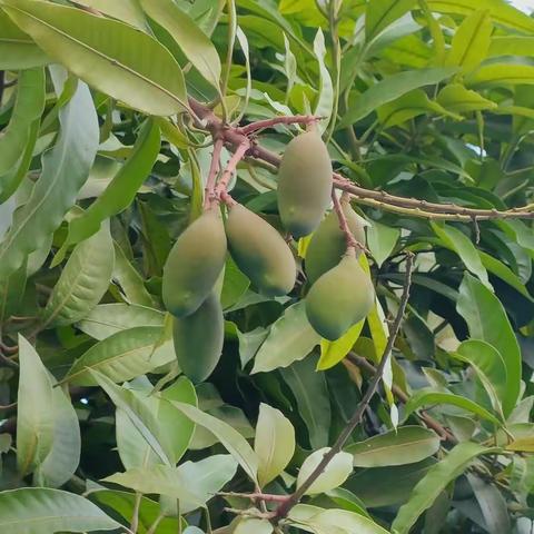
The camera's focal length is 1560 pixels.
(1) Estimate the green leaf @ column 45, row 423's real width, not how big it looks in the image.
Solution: 6 cm
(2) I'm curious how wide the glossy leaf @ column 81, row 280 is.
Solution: 5 cm
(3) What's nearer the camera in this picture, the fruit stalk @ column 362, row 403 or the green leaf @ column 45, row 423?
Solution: The fruit stalk
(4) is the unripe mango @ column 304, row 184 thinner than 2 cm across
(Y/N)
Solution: N
